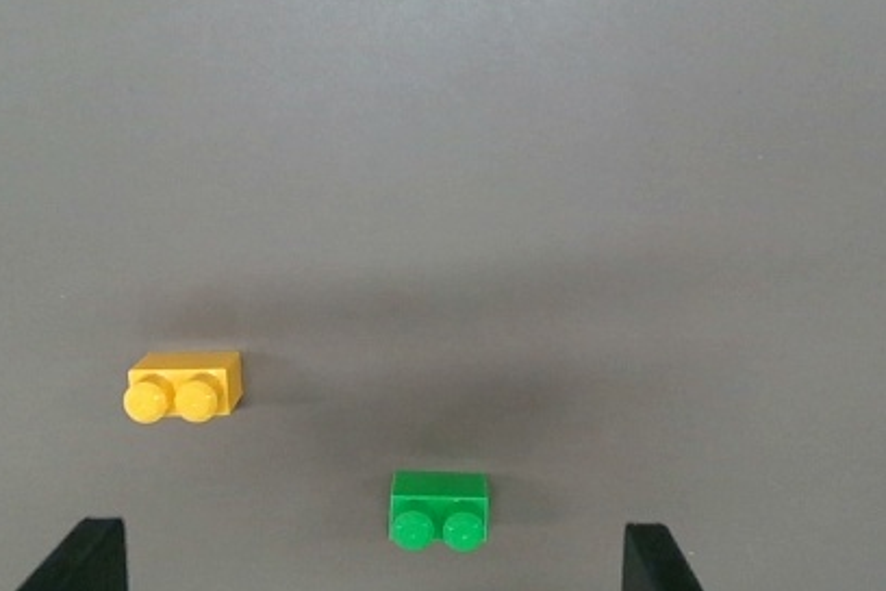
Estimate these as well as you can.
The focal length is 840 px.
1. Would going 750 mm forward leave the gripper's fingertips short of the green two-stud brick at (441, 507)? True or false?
false
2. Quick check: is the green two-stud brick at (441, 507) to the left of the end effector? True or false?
false
